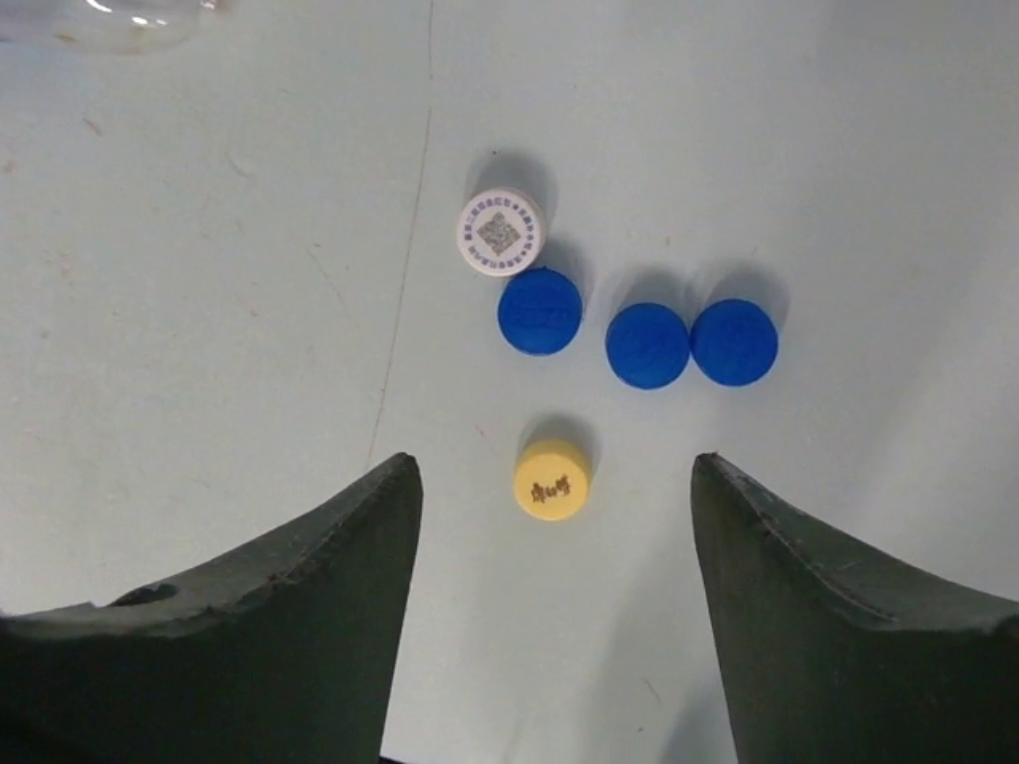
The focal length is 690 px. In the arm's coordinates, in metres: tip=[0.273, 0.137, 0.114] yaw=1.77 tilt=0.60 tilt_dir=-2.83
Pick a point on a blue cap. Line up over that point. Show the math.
Blue cap: pixel (647, 333)
Spot straight below the gripper: (580, 345)
Error right in the picture ≈ 0.024 m
Error up in the picture ≈ 0.007 m
Picture right, in the arm's axes = (cos(yaw), sin(yaw)) = (cos(1.77), sin(1.77)) = (-0.198, 0.980)
Picture up, in the arm's axes = (-sin(yaw), cos(yaw)) = (-0.980, -0.198)
Move = error right * picture right + error up * picture up = 0.024 * (-0.198, 0.980) + 0.007 * (-0.980, -0.198) = (-0.012, 0.022) m
Target = tip + move = (0.273, 0.137) + (-0.012, 0.022) = (0.261, 0.159) m
Distance to move = sqrt((-0.012)^2 + 0.022^2) = 0.025 m
Lined up before moving (within 0.02 m)? 0.025 >= 0.02, so no
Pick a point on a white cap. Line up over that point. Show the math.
White cap: pixel (502, 223)
Spot straight below the gripper: (580, 345)
Error right in the picture ≈ -0.025 m
Error up in the picture ≈ 0.046 m
Picture right, in the arm's axes = (cos(yaw), sin(yaw)) = (cos(1.77), sin(1.77)) = (-0.198, 0.980)
Picture up, in the arm's axes = (-sin(yaw), cos(yaw)) = (-0.980, -0.198)
Move = error right * picture right + error up * picture up = -0.025 * (-0.198, 0.980) + 0.046 * (-0.980, -0.198) = (-0.040, -0.034) m
Target = tip + move = (0.273, 0.137) + (-0.040, -0.034) = (0.233, 0.103) m
Distance to move = sqrt((-0.040)^2 + (-0.034)^2) = 0.052 m
Lined up before moving (within 0.02 m)? 0.052 >= 0.02, so no
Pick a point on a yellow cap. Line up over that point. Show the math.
Yellow cap: pixel (553, 478)
Spot straight below the gripper: (580, 345)
Error right in the picture ≈ -0.010 m
Error up in the picture ≈ -0.049 m
Picture right, in the arm's axes = (cos(yaw), sin(yaw)) = (cos(1.77), sin(1.77)) = (-0.198, 0.980)
Picture up, in the arm's axes = (-sin(yaw), cos(yaw)) = (-0.980, -0.198)
Move = error right * picture right + error up * picture up = -0.010 * (-0.198, 0.980) + (-0.049) * (-0.980, -0.198) = (0.050, 0.000) m
Target = tip + move = (0.273, 0.137) + (0.050, 0.000) = (0.323, 0.137) m
Distance to move = sqrt(0.050^2 + 0.000^2) = 0.050 m
Lined up before moving (within 0.02 m)? 0.050 >= 0.02, so no
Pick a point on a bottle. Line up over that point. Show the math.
Bottle: pixel (70, 32)
Spot straight below the gripper: (580, 345)
Error right in the picture ≈ -0.152 m
Error up in the picture ≈ 0.105 m
Picture right, in the arm's axes = (cos(yaw), sin(yaw)) = (cos(1.77), sin(1.77)) = (-0.198, 0.980)
Picture up, in the arm's axes = (-sin(yaw), cos(yaw)) = (-0.980, -0.198)
Move = error right * picture right + error up * picture up = -0.152 * (-0.198, 0.980) + 0.105 * (-0.980, -0.198) = (-0.073, -0.170) m
Target = tip + move = (0.273, 0.137) + (-0.073, -0.170) = (0.200, -0.033) m
Distance to move = sqrt((-0.073)^2 + (-0.170)^2) = 0.185 m
Lined up before moving (within 0.02 m)? 0.185 >= 0.02, so no
